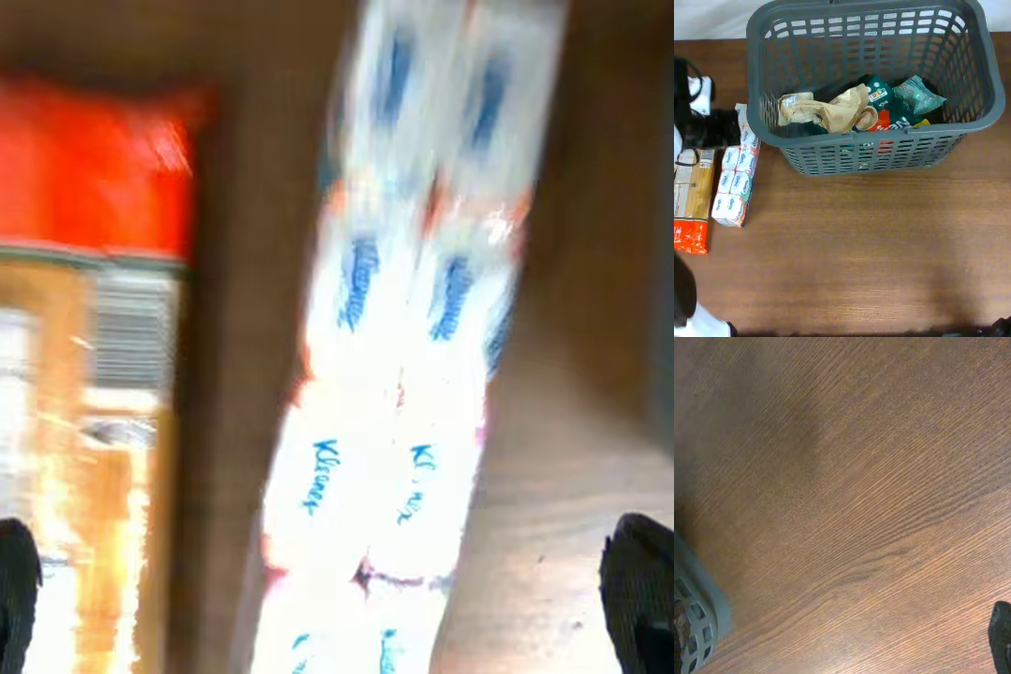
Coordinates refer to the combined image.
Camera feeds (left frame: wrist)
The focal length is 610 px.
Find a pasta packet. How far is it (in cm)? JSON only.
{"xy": [58, 281], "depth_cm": 18.4}
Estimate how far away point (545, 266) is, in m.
0.235
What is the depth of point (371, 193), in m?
0.152
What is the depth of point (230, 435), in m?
0.231
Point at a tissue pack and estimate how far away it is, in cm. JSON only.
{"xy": [414, 321], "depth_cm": 15.9}
